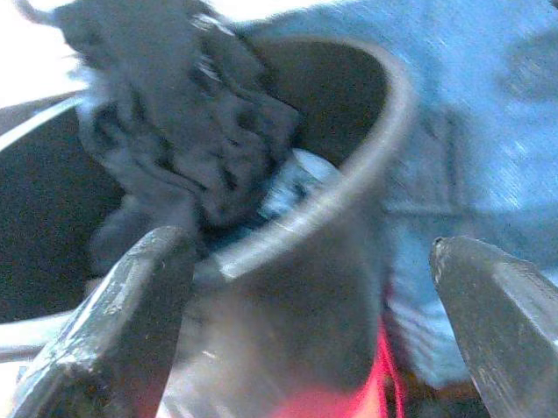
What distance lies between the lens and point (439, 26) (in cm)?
29.6

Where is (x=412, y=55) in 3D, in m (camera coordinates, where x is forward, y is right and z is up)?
(0.314, 0.118, 0.136)

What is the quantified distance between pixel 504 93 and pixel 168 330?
14.28 inches

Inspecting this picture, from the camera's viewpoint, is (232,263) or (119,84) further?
(119,84)

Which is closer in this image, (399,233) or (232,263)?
(232,263)

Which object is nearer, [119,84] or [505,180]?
[119,84]

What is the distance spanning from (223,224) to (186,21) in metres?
0.161

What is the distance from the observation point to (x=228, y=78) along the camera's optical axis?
11.49 inches

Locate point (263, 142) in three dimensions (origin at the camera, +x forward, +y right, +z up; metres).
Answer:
(0.313, -0.014, 0.058)

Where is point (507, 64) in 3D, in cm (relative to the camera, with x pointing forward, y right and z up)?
(31.1, 20.0, 12.7)

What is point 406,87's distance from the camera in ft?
0.611

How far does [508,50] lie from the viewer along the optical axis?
0.304 m

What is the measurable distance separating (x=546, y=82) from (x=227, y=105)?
0.932 ft

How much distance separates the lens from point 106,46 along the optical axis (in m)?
0.249

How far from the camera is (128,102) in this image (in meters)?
0.276

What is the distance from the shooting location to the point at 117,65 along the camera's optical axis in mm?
259

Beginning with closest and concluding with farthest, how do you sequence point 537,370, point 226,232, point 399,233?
point 537,370 < point 226,232 < point 399,233

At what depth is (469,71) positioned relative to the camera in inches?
12.46

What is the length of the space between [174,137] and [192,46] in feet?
0.230

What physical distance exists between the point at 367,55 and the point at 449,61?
12.4 cm

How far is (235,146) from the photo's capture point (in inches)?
11.75

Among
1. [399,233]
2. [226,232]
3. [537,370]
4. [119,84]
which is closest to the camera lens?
[537,370]

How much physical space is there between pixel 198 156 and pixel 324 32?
155mm
